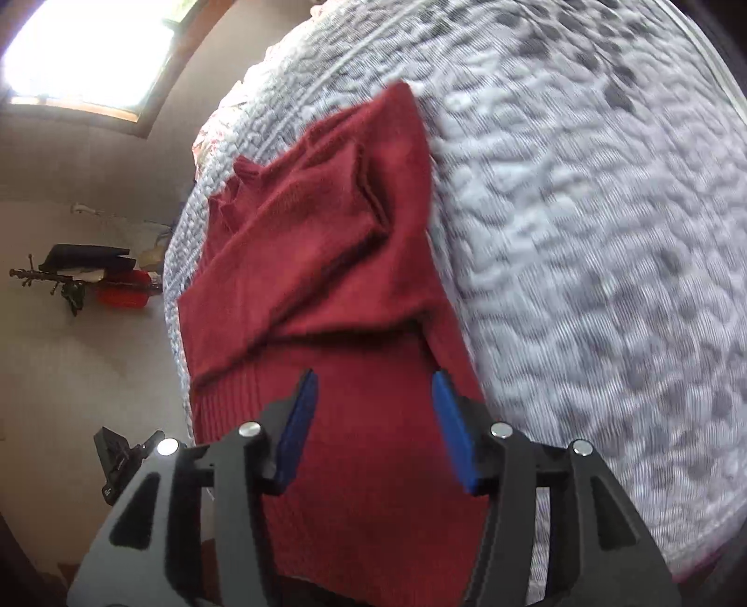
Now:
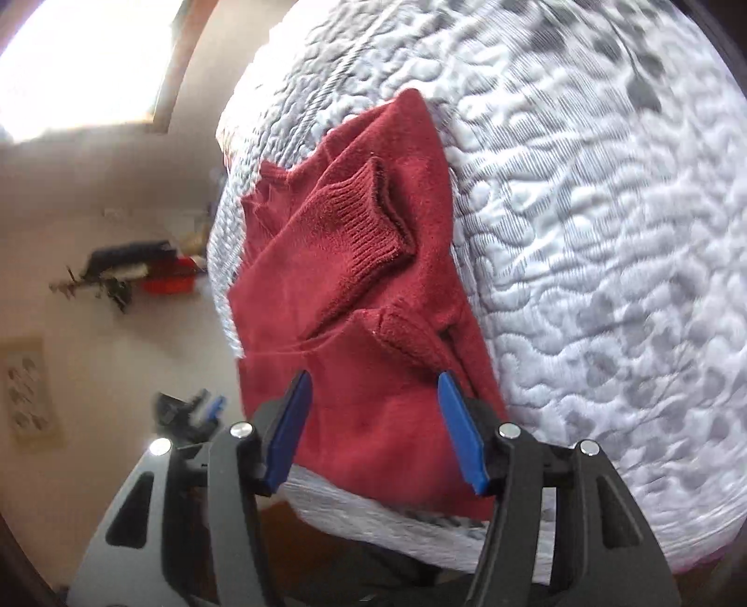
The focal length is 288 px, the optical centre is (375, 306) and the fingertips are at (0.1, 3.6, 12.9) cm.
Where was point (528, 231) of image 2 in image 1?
[510, 210]
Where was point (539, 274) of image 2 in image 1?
[522, 252]
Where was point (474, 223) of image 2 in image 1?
[453, 206]
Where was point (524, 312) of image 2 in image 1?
[505, 293]
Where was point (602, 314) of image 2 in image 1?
[591, 289]
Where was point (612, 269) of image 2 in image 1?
[597, 243]
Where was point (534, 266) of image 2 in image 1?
[517, 243]
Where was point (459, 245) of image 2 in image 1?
[434, 230]
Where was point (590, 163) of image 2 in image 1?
[570, 147]
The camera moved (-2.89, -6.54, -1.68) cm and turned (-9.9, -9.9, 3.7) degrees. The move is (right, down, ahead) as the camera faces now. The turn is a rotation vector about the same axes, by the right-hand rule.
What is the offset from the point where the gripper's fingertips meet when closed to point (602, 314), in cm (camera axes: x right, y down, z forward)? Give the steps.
In image 1: (591, 289)
Lens distortion: too large to triangulate
Depth by eye ≈ 13.8 cm
Right of the camera ≈ 14.1 cm
Down from the camera ≈ 0.5 cm
Offset = (right, down, depth) - fingertips = (14.1, 0.5, 13.8) - (0.1, 3.6, 12.9) = (14.0, -3.1, 0.9) cm
Between the fingers? no
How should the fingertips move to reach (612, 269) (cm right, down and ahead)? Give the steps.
In image 1: (597, 243)
Lens distortion: too large to triangulate
Depth by eye ≈ 12.9 cm
Right of the camera ≈ 14.3 cm
Down from the camera ≈ -2.3 cm
Offset = (right, down, depth) - fingertips = (14.3, -2.3, 12.9) - (0.1, 3.6, 12.9) = (14.2, -5.9, 0.0) cm
Between the fingers? no
